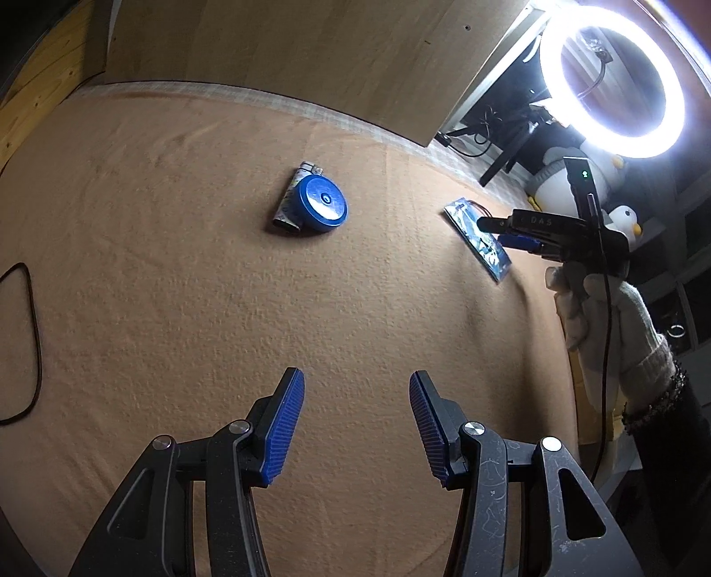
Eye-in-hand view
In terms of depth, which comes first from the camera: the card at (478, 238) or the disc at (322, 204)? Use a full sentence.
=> The nearer to the camera, of the card at (478, 238) and the disc at (322, 204), is the disc.
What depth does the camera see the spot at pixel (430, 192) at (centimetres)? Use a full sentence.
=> Looking through the camera, the spot at pixel (430, 192) is about 30.6 centimetres away.
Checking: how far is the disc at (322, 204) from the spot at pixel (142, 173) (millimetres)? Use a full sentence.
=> The disc at (322, 204) and the spot at pixel (142, 173) are 170 millimetres apart.
